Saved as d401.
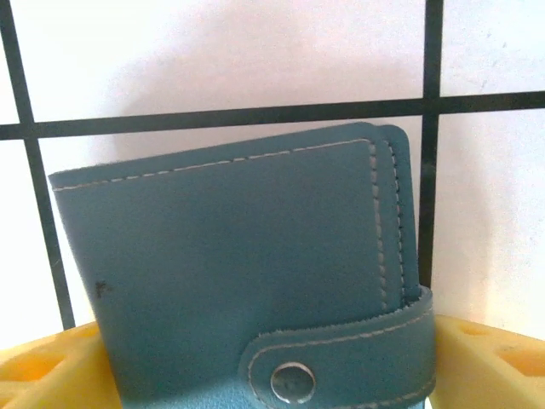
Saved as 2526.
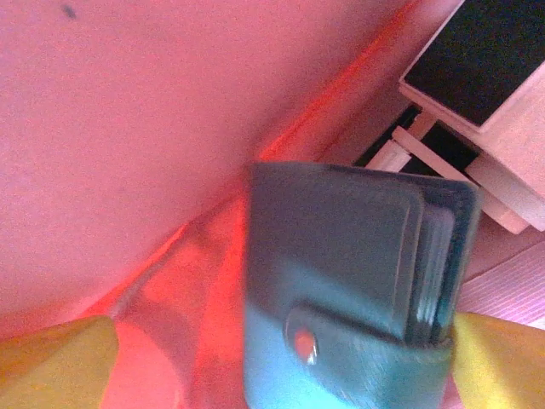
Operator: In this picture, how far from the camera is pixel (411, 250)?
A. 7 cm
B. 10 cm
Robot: A. 7 cm
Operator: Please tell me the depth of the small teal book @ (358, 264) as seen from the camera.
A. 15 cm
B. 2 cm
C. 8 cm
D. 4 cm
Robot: C. 8 cm
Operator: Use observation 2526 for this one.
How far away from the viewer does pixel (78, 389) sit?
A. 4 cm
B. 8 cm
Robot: B. 8 cm
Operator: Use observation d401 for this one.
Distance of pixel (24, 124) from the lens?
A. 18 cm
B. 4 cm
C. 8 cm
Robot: C. 8 cm
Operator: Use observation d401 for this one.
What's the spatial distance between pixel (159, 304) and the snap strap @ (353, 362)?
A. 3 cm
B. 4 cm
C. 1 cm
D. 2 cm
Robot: B. 4 cm
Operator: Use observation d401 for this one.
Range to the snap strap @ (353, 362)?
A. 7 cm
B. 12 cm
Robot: A. 7 cm
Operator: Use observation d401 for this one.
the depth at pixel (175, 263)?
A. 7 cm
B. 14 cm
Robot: A. 7 cm
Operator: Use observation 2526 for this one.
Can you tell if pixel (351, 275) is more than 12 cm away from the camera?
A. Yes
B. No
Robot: B. No
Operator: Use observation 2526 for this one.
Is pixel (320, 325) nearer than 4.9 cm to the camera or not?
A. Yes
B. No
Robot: B. No
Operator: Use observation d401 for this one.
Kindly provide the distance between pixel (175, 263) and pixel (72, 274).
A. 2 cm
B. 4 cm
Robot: B. 4 cm
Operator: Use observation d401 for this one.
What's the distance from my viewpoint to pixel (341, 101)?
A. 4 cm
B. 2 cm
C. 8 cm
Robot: C. 8 cm
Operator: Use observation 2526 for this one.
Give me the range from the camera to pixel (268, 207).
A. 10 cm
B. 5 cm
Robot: A. 10 cm
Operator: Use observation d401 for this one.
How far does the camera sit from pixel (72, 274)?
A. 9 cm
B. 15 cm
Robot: A. 9 cm
